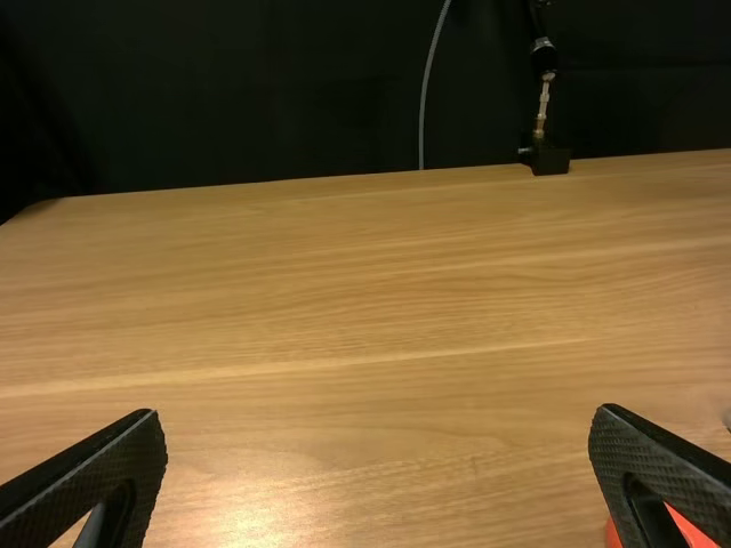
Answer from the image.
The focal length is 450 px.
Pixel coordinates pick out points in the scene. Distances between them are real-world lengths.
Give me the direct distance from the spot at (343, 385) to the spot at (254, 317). The estimated distance from the spot at (254, 317) to the spot at (343, 385) is 4.1 inches.
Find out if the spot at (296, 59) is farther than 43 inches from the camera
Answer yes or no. No.
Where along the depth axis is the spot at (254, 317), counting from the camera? Measured from the camera, the spot at (254, 317) is 14.0 inches away.
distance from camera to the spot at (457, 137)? Along the camera's viewing axis, the spot at (457, 137) is 26.7 inches out.
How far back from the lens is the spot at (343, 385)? The distance between the camera and the spot at (343, 385) comes out to 11.5 inches.
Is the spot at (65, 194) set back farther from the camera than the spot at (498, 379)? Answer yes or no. Yes.
